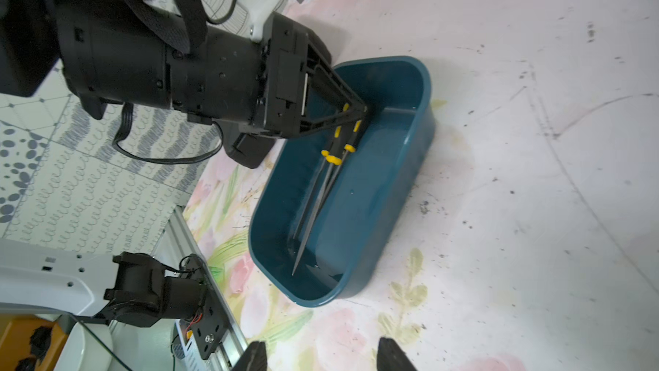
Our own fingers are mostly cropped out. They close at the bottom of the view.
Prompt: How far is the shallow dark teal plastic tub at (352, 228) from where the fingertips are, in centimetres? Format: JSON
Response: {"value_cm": 20.5}

